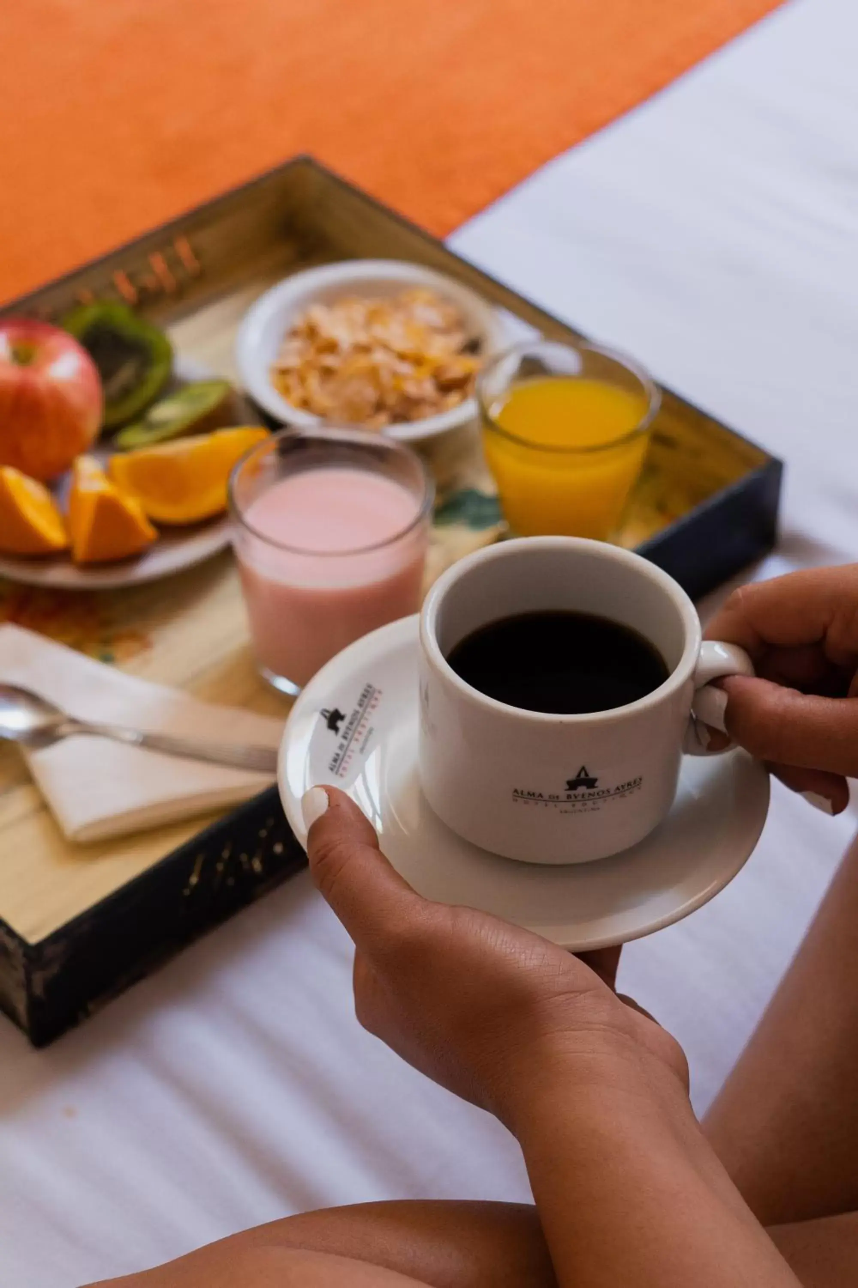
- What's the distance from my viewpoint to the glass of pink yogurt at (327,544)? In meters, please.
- About 0.806 m.
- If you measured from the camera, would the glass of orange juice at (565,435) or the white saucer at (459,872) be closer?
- It looks like the white saucer is nearer.
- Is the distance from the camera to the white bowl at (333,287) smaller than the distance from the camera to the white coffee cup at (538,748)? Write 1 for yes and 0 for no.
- 0
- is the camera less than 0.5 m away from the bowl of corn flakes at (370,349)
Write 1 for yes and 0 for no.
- 0
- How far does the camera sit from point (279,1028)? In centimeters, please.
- I'd say 71.8 cm.
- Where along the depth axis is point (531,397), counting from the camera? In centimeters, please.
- About 87.3 cm from the camera.
